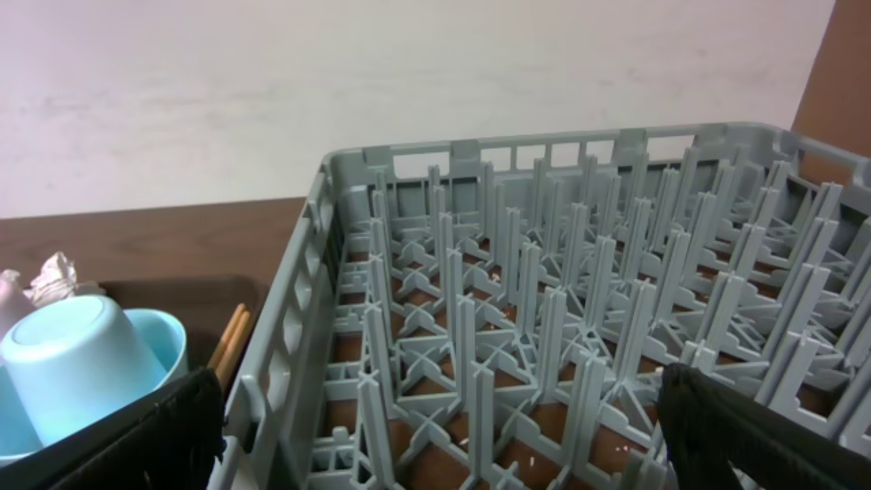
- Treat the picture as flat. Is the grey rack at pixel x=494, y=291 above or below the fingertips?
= above
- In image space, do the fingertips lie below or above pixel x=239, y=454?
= above
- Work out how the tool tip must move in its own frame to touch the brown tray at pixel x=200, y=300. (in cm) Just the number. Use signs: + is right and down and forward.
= [-21.9, +14.9, +28.0]
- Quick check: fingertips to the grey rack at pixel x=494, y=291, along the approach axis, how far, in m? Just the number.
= 0.267
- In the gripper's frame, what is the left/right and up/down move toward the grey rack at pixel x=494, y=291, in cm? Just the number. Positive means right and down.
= [+5.4, +13.1]
